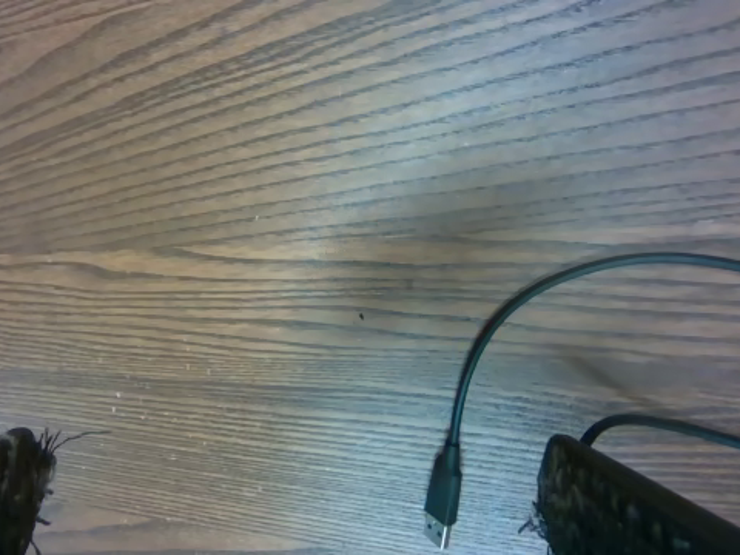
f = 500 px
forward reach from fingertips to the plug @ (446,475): 9.8 cm
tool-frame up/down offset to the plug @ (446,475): down: 10.7 cm
